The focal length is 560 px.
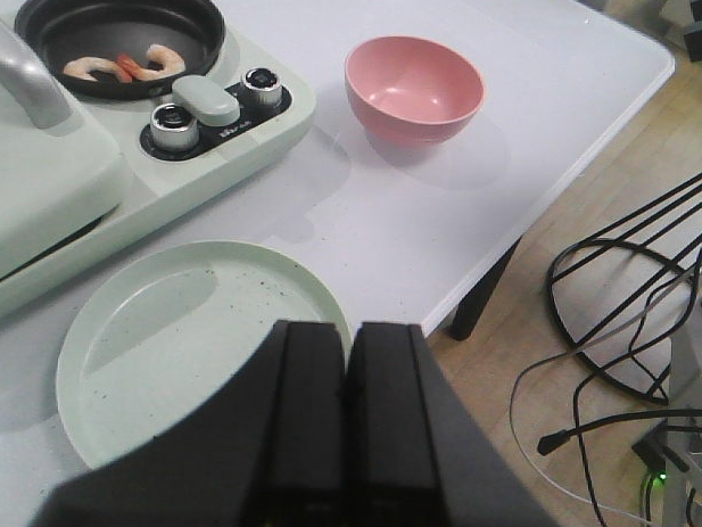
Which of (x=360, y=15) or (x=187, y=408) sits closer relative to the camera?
(x=187, y=408)

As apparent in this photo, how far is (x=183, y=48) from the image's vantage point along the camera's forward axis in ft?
1.66

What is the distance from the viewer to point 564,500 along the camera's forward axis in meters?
1.32

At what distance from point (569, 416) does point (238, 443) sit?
152.6 cm

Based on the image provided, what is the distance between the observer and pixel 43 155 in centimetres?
33.2

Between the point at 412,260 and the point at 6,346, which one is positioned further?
the point at 412,260

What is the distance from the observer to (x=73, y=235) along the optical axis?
1.174 ft

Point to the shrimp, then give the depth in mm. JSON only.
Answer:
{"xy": [117, 71], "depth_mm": 460}

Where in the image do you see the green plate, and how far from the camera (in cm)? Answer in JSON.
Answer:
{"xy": [179, 329], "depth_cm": 39.4}

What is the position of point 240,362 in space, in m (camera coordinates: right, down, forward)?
(-0.075, 0.067, 0.387)

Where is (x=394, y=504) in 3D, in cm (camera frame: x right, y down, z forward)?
(0.5, 2.9, 6.9)

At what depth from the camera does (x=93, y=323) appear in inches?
14.90

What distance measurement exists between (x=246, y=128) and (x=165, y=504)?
1.345 feet

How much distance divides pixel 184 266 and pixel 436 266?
0.20 meters

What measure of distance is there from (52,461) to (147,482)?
0.33 metres

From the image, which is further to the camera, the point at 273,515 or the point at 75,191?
the point at 75,191

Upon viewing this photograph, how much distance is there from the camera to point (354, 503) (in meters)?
0.07

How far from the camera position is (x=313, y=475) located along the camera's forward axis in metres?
0.07

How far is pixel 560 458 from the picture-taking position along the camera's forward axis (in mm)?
1373
